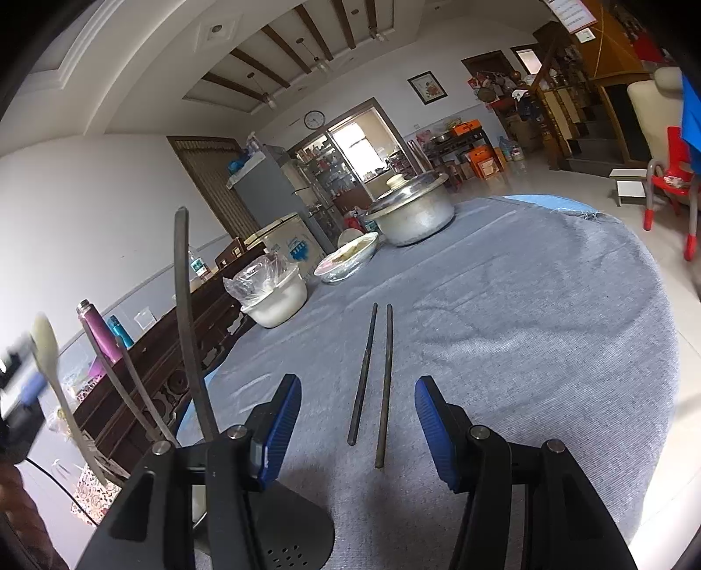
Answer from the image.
Which one's nearer, the grey tablecloth near (x=526, y=329) or the dark wooden sideboard near (x=175, y=350)? Answer in JSON.
=> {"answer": "grey tablecloth"}
Which one's nearer, the lidded metal pot near (x=412, y=210) or the holder near (x=280, y=535)? Answer in JSON.
=> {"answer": "holder"}
Which one's nearer, point (x=358, y=216) or point (x=404, y=522)? Answer in JSON.
=> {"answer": "point (x=404, y=522)"}
Which one's nearer, point (x=452, y=171) or point (x=320, y=391)? Answer in JSON.
=> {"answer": "point (x=320, y=391)"}
Which one's nearer, point (x=382, y=130) or point (x=443, y=385)? Answer in JSON.
=> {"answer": "point (x=443, y=385)"}
Looking at this photo, what's the depth of point (x=147, y=339) (m)? Answer in JSON.
=> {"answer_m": 0.496}
